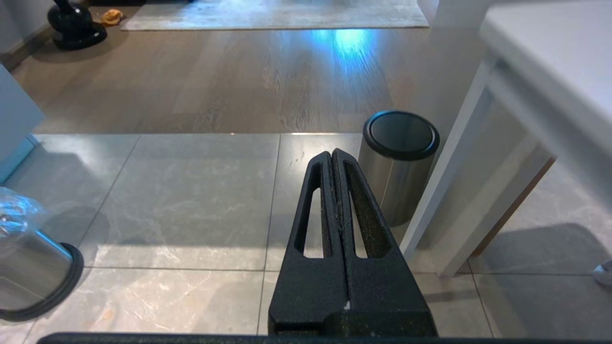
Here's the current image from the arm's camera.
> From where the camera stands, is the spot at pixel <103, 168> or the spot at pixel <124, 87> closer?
The spot at pixel <103, 168>.
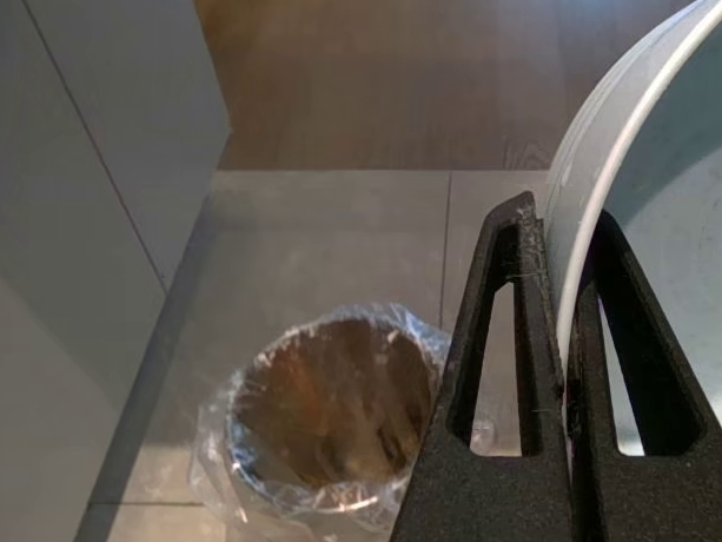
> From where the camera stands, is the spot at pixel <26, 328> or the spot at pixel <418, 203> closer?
The spot at pixel <26, 328>.
